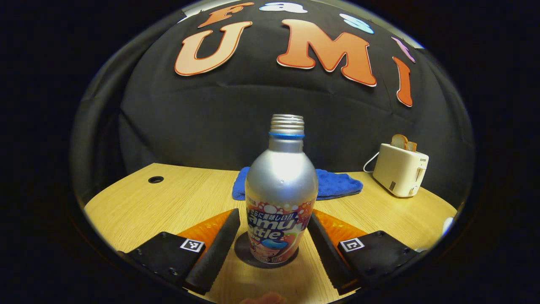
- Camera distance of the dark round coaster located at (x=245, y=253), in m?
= 0.130
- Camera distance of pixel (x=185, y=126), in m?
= 0.363
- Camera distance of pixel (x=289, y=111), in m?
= 0.358
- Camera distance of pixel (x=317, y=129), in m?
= 0.379
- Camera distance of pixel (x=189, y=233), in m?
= 0.083
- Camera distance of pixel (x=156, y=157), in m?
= 0.402
